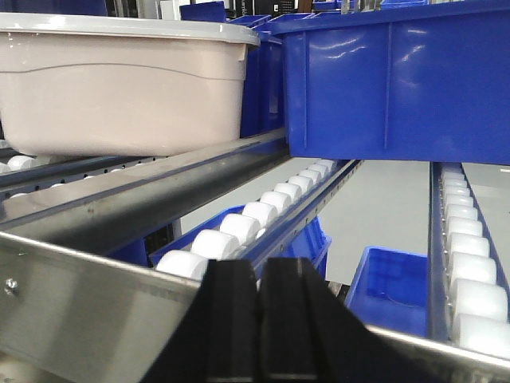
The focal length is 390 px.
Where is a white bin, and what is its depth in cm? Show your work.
Position in the image: (120, 91)
Opposite edges: (129, 18), (129, 155)
Apparent size = 155 − 18 = 137 px
True size ≈ 15.5 cm
Depth = focal length × true size / apparent size = 390 × 15.5 / 137 = 44.1 cm
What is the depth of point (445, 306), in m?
0.193
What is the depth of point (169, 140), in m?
0.479
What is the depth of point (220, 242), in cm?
24.8
